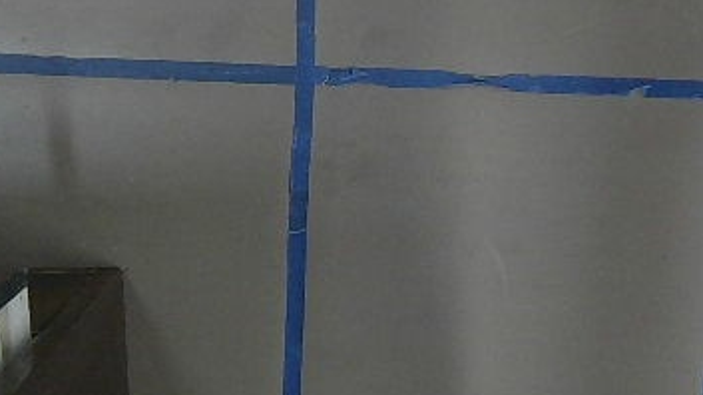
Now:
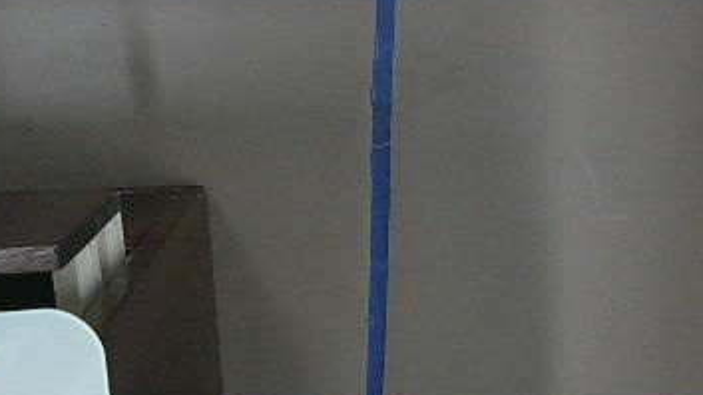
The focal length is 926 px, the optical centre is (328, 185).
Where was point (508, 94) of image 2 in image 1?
[422, 185]
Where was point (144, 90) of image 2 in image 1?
[64, 172]
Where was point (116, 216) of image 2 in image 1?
[22, 293]
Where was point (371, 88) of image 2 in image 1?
[289, 176]
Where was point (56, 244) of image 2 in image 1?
out of view
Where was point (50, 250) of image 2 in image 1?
out of view
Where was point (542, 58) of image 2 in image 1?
[454, 152]
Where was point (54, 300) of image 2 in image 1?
out of view
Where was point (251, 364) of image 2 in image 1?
out of view
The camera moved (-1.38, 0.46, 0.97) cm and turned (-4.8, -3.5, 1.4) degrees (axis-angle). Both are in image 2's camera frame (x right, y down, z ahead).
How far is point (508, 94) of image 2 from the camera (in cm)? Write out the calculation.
In image 1: (422, 185)
Lens distortion: small
Without the rotation = (422, 185) rotated by (4.8, 3.5, -1.4) degrees = (479, 104)
Shift in x = 479 - 508 = -29 px
Pixels from centre = 479 - 328 = 151 px
Depth = (focal length × move right - pixels from centre × move ahead) / shift = (926 × (-1.38) - 151 × 0.97) / (-29) = (-1277.88 - 146.47) / (-29) = -1424.35 / (-29) = 49.1 cm
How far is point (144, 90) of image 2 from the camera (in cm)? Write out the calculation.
In image 1: (64, 172)
Lens distortion: small
Without the rotation = (64, 172) rotated by (4.8, 3.5, -1.4) degrees = (122, 101)
Shift in x = 122 - 144 = -22 px
Pixels from centre = 122 - 328 = -206 px
Depth = (focal length × move right - pixels from centre × move ahead) / shift = (926 × (-1.38) - (-206) × 0.97) / (-22) = (-1277.88 - (-199.82)) / (-22) = -1078.06 / (-22) = 49.0 cm
